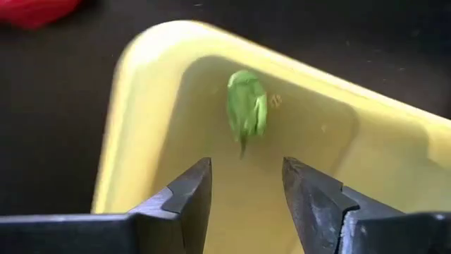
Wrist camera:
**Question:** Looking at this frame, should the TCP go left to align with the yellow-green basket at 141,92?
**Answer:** yep

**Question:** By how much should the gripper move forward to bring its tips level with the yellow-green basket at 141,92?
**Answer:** around 3.2 cm

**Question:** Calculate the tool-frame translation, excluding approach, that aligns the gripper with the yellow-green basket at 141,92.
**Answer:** 6.0 cm left, 2.9 cm up

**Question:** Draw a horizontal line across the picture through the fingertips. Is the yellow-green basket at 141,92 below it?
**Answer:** nope

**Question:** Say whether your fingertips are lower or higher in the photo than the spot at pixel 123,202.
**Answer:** higher

